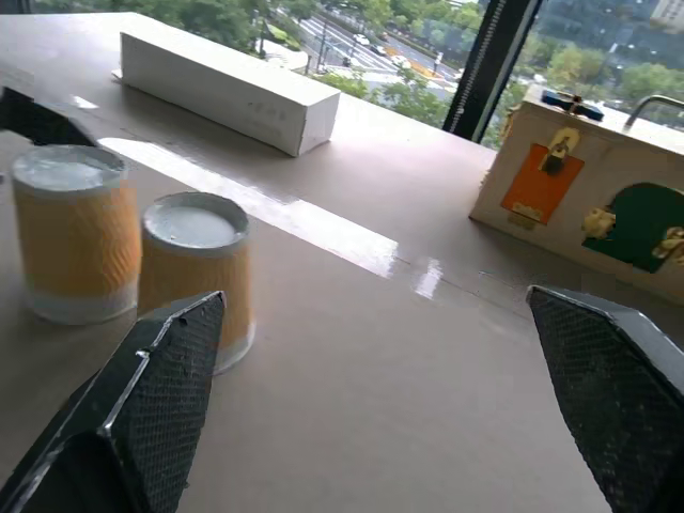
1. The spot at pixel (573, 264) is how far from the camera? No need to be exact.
40 cm.
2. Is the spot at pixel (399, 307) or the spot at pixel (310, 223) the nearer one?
The spot at pixel (399, 307).
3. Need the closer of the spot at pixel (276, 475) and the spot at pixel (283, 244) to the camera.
The spot at pixel (276, 475).
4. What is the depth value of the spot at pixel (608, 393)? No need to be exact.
7 cm.
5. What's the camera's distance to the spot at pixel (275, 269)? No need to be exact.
31 cm.
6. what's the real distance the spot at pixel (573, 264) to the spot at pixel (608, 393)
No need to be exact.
38 cm.
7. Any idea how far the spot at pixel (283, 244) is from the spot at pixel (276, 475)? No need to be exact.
18 cm.
